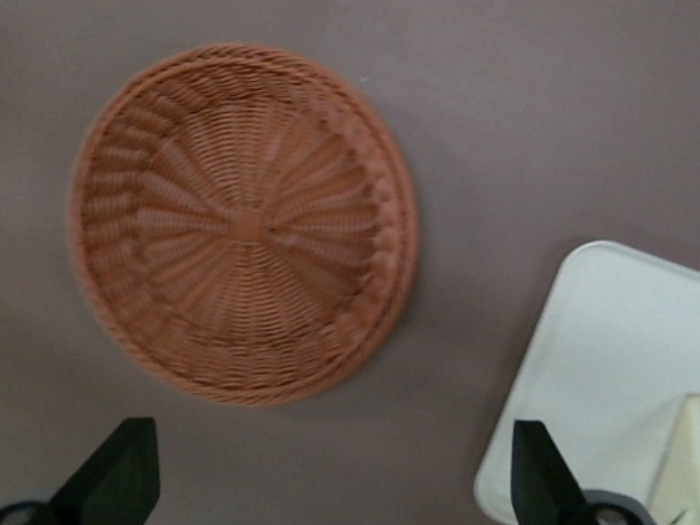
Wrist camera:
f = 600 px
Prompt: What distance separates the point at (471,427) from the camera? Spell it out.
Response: Twenty-one inches

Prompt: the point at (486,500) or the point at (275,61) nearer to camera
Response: The point at (275,61)

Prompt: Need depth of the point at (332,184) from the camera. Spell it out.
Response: Twenty inches

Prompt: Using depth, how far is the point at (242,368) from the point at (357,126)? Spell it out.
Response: Nine inches

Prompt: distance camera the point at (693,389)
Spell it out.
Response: Twenty inches

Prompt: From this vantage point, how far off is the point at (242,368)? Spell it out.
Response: Twenty-one inches

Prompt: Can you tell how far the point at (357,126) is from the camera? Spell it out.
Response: Nineteen inches

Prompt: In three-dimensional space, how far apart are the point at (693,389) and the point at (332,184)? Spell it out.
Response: Fourteen inches

